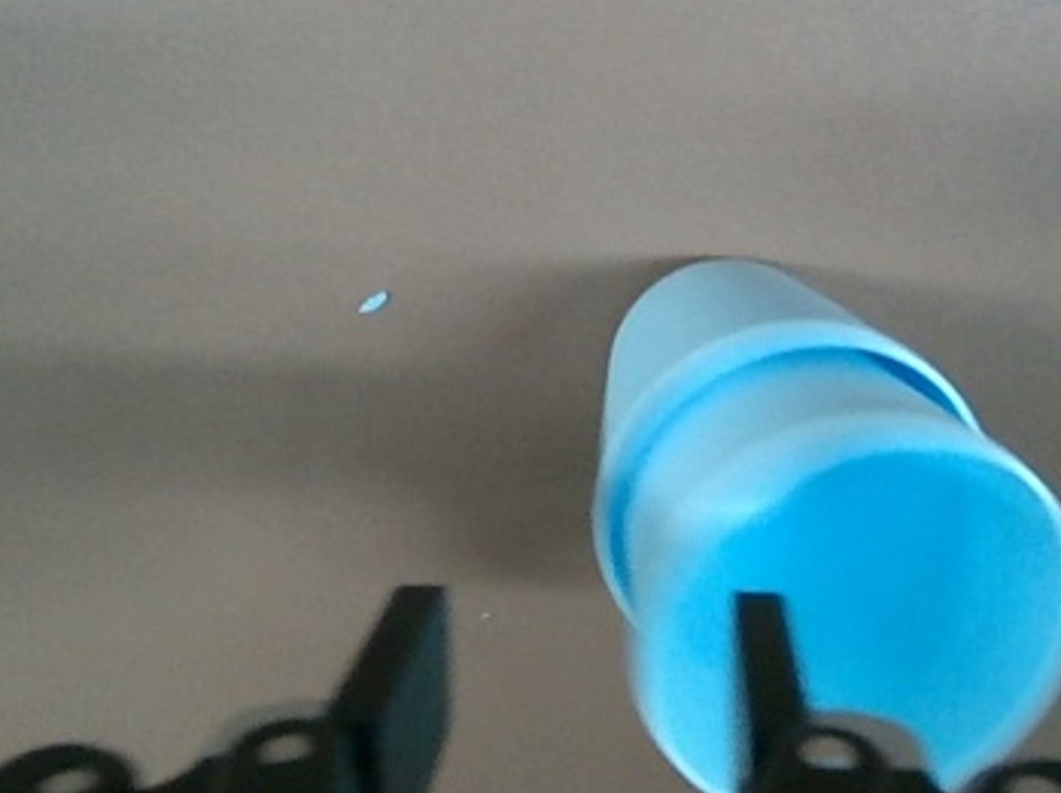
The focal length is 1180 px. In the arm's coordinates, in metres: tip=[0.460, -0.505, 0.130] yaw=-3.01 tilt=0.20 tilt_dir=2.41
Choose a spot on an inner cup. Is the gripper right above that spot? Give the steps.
Inner cup: at (870, 560)
Where the gripper would land: (548, 376)
Offset right in the image ≈ 0.055 m
Offset up in the image ≈ -0.006 m
Image right, in the arm's axes = (cos(yaw), sin(yaw)) = (cos(-3.01), sin(-3.01)) = (-0.991, -0.131)
Image up, in the arm's axes = (-sin(yaw), cos(yaw)) = (0.131, -0.991)
Move = offset right × image right + offset up × image up = 0.055 × (-0.991, -0.131) + (-0.006) × (0.131, -0.991) = (-0.055, -0.001) m
New position = tip + move = (0.460, -0.505) + (-0.055, -0.001) = (0.405, -0.506) m
Length of the move = √((-0.055)² + (-0.001)²) = 0.055 m
Lined up (within 0.02 m)? 0.055 ≥ 0.02, so no
